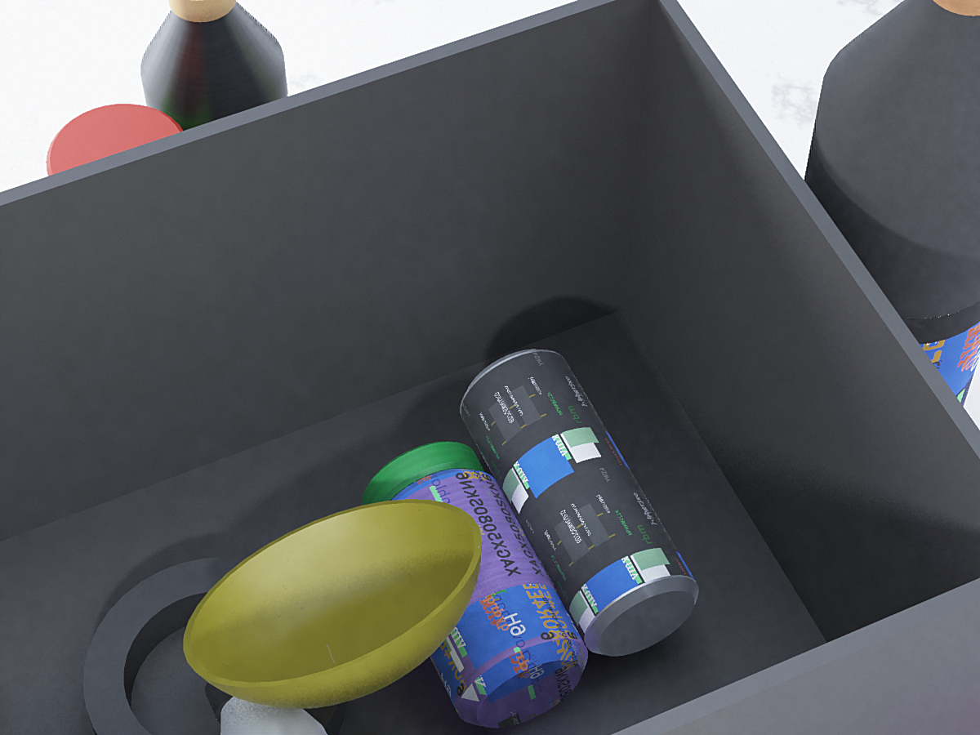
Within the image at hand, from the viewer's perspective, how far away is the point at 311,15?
3.836 feet

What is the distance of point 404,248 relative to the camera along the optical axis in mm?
939

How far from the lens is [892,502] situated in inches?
32.70

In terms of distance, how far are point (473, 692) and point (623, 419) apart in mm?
183

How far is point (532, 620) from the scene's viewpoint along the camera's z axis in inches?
35.02

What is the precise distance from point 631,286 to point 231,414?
0.199m

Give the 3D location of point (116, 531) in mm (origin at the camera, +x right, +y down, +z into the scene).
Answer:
(-168, 74, 981)

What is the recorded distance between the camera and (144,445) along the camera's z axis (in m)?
0.969

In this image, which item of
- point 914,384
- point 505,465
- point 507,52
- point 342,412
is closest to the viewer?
point 914,384

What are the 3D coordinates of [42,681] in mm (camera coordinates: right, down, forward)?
(-193, 135, 938)

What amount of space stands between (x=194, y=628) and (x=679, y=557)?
0.202 m

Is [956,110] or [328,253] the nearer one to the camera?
[956,110]

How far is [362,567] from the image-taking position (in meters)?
0.907

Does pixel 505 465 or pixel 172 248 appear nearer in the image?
pixel 172 248

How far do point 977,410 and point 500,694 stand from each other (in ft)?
0.939

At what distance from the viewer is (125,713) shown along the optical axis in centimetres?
90.3

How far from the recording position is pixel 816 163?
2.756 feet
